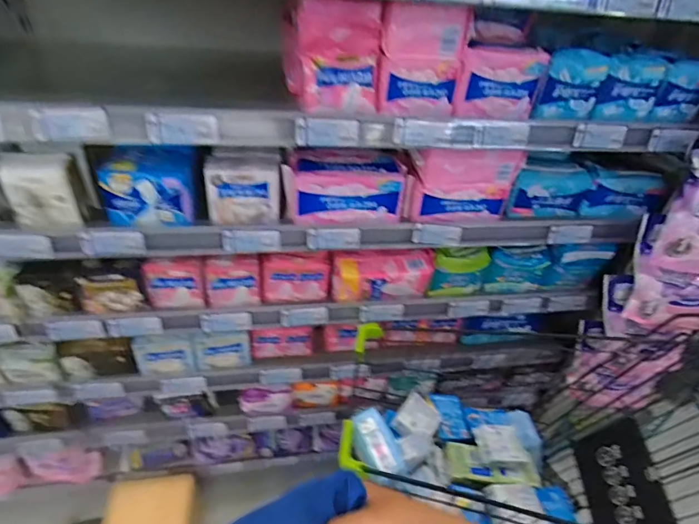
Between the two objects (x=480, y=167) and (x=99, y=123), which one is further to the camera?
(x=480, y=167)

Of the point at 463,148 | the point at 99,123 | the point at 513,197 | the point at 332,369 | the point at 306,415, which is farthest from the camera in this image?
the point at 306,415

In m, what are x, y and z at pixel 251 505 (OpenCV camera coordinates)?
(-0.290, 0.721, 1.290)

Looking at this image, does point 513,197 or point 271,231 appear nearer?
point 271,231

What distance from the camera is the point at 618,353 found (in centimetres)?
94.9

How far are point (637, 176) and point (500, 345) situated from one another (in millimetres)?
496

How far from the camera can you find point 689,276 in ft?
2.683

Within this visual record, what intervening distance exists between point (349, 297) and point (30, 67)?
2.727ft

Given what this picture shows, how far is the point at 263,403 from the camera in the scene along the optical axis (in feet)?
3.607

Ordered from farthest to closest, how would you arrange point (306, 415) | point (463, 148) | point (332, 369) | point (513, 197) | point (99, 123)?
point (306, 415) → point (332, 369) → point (513, 197) → point (463, 148) → point (99, 123)

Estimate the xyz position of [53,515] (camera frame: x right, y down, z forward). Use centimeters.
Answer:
(-83.0, 71.3, 122.6)

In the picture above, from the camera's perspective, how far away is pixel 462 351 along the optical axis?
1105 millimetres

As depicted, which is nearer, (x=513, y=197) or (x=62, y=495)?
(x=513, y=197)

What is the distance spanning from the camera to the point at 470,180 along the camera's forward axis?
2.518 feet

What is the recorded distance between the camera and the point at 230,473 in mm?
1268

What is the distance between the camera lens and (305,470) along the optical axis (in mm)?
1326

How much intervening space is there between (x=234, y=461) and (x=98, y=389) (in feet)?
1.552

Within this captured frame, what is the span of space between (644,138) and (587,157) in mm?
136

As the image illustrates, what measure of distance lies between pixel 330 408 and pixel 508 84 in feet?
2.945

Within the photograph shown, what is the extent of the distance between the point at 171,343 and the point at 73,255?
290mm

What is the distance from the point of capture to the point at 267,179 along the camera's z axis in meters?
0.729

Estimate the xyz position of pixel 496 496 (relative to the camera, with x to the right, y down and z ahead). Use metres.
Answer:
(0.287, 0.457, 0.851)

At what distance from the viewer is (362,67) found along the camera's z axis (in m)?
0.621
